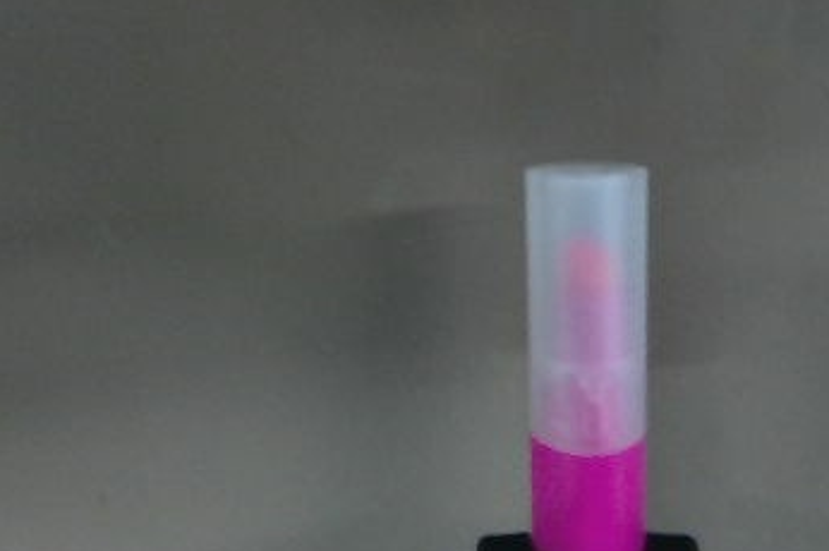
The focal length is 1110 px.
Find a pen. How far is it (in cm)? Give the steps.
Position in the image: (585, 212)
Edge pixels: (533, 469), (643, 469)
Size in the image = 643 - 533 = 110 px
Real size ≈ 1.4 cm
Depth = focal length × real size / size in the image = 1110 × 1.4 / 110 = 14.1 cm
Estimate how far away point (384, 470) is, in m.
0.186
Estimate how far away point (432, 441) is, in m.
0.185
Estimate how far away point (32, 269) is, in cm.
18.3
